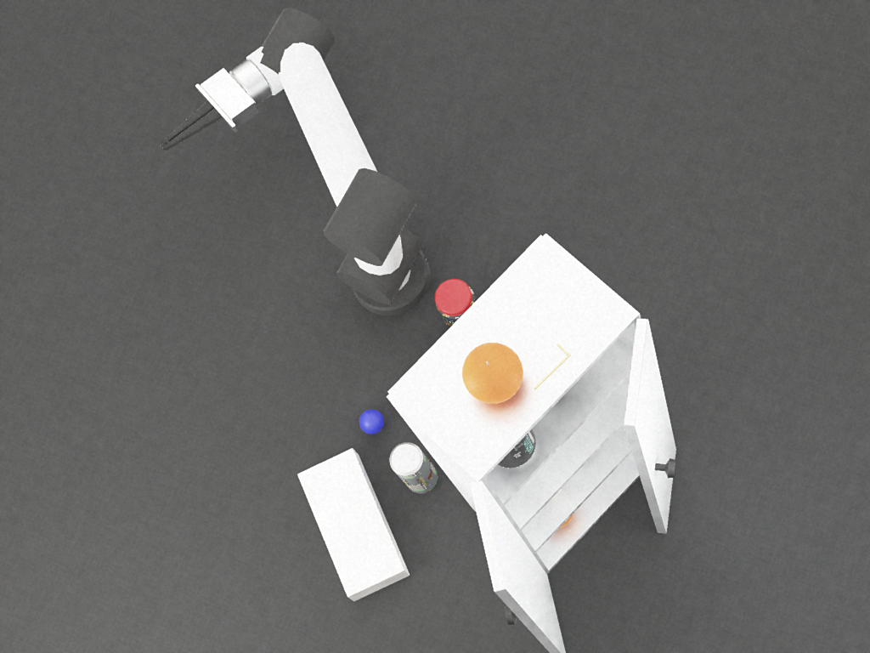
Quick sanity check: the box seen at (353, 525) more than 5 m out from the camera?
no
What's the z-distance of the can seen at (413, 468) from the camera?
2.65 m
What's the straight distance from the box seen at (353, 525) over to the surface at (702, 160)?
0.84 m
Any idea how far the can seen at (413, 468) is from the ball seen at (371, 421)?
0.17 m
